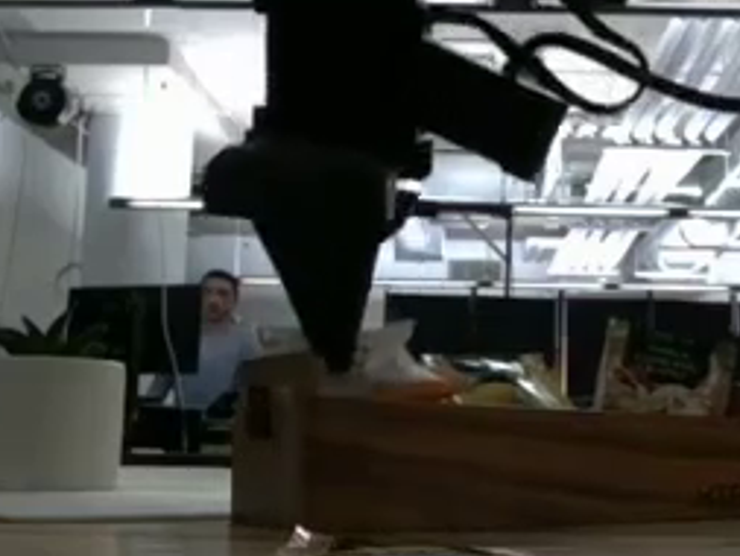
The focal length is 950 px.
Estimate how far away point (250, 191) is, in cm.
28.1
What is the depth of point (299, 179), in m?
0.280
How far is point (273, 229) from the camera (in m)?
0.356
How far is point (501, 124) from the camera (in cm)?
34.1
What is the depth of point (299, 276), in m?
0.368
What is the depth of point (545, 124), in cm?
34.2
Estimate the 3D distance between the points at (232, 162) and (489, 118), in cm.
10.2
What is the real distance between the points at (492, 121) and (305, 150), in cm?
8.7
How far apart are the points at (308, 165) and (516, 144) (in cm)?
9.3
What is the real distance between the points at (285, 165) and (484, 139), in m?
0.090
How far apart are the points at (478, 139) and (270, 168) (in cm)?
9.1
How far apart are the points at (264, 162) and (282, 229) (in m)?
0.079
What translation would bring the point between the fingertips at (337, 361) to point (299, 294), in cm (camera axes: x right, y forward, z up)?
-1.2, -2.1, 2.7
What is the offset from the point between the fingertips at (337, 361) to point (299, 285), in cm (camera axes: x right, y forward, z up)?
-1.2, -2.4, 3.0
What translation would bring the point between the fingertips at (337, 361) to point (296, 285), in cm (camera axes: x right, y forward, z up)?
-1.3, -2.4, 3.0
